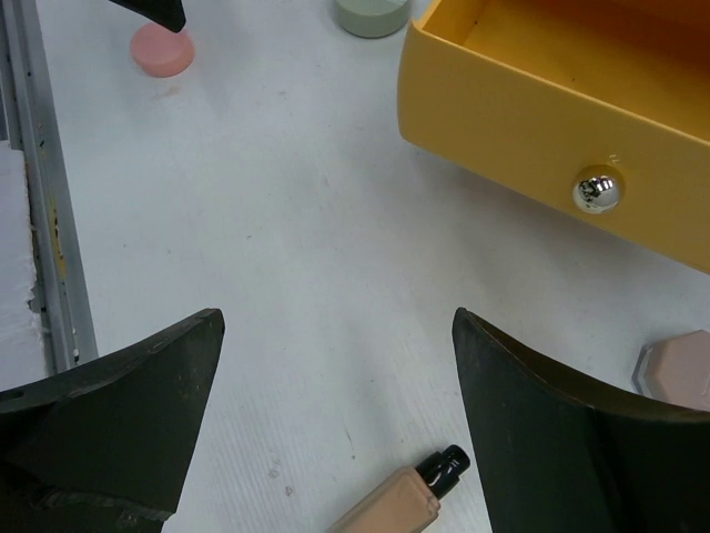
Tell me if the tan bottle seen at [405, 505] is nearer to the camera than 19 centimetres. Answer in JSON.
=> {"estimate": false}
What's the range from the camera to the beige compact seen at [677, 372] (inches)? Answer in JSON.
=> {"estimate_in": 11.0}
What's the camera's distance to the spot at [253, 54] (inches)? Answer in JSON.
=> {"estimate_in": 16.3}
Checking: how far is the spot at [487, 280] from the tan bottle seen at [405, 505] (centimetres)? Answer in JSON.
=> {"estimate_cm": 16.9}
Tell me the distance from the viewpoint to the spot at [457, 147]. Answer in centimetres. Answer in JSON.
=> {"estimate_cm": 24.4}
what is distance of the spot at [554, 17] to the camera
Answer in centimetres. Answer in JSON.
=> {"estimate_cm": 28.7}
